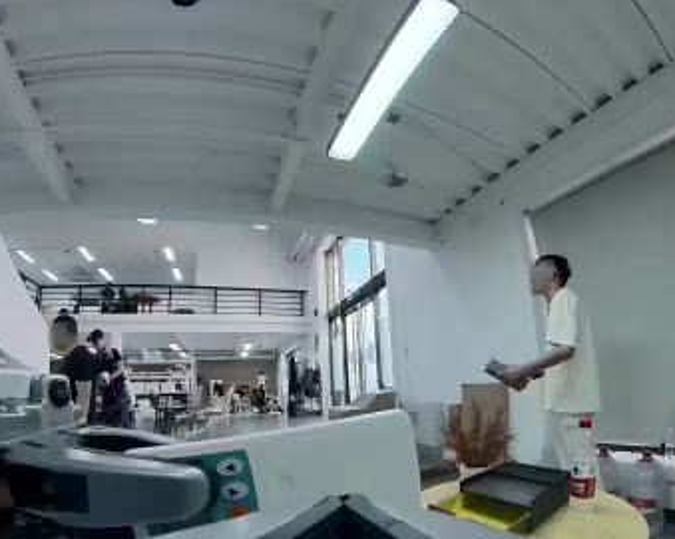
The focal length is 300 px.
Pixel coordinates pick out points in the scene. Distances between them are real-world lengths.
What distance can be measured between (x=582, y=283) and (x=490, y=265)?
0.902m

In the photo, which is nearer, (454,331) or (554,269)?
(554,269)

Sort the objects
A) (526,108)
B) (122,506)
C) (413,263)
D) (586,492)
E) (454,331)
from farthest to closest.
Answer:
(413,263) → (454,331) → (526,108) → (586,492) → (122,506)

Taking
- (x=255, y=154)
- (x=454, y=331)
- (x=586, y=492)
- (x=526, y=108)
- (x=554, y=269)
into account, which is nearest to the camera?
(x=586, y=492)

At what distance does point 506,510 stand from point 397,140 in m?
2.485

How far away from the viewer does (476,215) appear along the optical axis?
9.964 ft

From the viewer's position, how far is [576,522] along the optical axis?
404 millimetres

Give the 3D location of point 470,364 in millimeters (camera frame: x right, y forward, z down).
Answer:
(1391, 2851, 934)

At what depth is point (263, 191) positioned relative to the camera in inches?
117.13

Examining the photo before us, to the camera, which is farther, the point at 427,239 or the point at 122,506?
the point at 427,239

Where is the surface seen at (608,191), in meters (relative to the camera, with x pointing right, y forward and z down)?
(2.088, 1.976, -0.752)

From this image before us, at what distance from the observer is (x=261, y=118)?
7.065 ft

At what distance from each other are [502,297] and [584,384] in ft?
5.175

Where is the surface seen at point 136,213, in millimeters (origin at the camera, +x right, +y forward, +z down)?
(-1794, 2551, -586)

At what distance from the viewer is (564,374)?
122.6 cm

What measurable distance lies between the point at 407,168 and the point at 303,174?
0.909 m

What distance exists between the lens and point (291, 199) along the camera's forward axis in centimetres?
305.8

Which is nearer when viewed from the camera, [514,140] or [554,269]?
[554,269]

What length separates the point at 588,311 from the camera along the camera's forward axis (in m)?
2.005

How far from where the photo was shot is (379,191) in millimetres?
3087

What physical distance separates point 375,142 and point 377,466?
2566mm

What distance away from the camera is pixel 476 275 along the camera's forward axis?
3.013 m

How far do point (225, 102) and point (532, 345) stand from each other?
2975 mm
